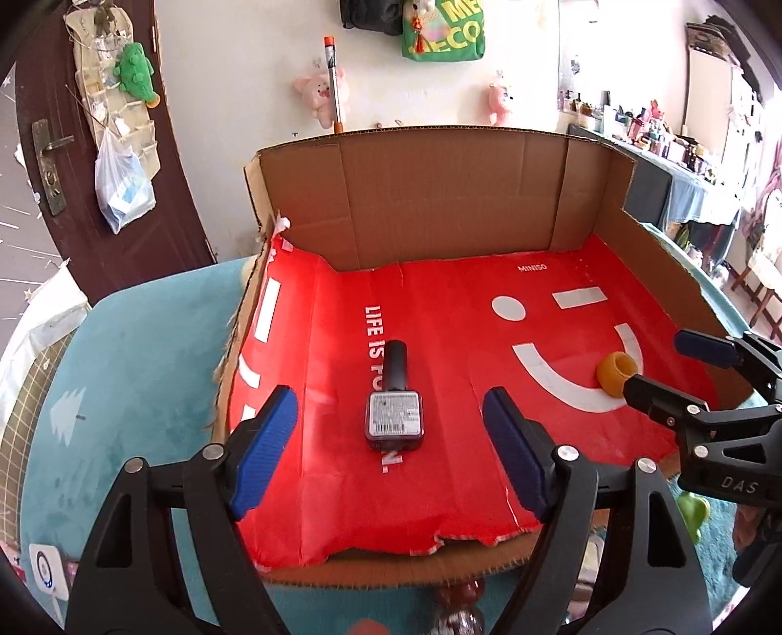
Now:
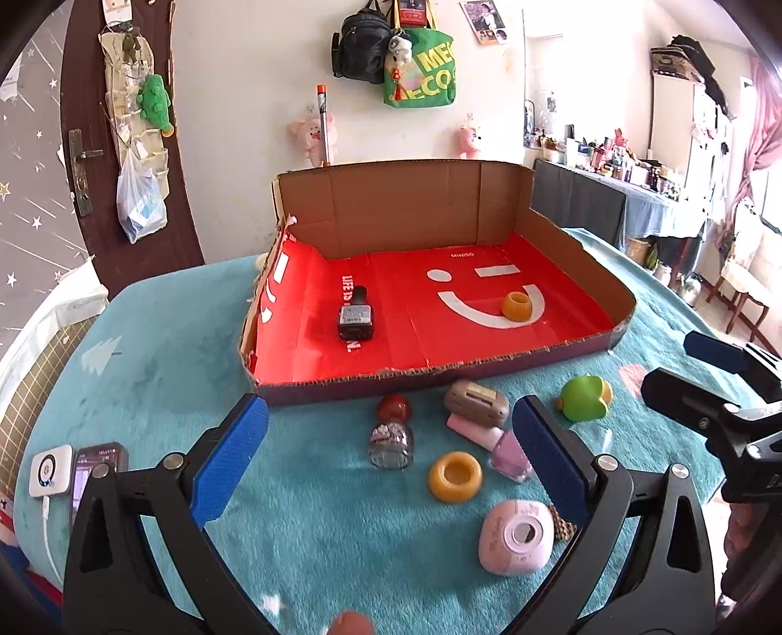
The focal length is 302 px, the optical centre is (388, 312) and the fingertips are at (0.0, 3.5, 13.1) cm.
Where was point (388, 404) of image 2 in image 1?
[457, 591]
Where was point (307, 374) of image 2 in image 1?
[322, 525]
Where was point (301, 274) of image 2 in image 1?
[301, 312]
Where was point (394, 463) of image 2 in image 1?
out of view
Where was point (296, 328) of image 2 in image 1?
[299, 432]
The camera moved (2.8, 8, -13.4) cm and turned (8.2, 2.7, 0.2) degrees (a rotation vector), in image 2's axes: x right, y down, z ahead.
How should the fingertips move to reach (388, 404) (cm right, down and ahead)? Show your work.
Match in image 1: (457, 591)
Lens distortion: too large to triangulate
Depth by eye ≈ 21.1 cm
Right of the camera ≈ 0.0 cm
Down from the camera ≈ 6.6 cm
Offset = (right, down, depth) - fingertips = (0.0, 6.6, 21.1) - (0.0, 3.5, 13.1) = (0.0, 3.1, 8.0) cm
Between the fingers? no
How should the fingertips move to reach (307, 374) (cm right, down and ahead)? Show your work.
Match in image 1: (322, 525)
Lens distortion: too large to triangulate
Depth by eye ≈ 24.8 cm
Right of the camera ≈ -6.9 cm
Down from the camera ≈ 5.3 cm
Offset = (right, down, depth) - fingertips = (-6.9, 5.3, 24.8) - (0.0, 3.5, 13.1) = (-6.9, 1.8, 11.7) cm
Between the fingers? no
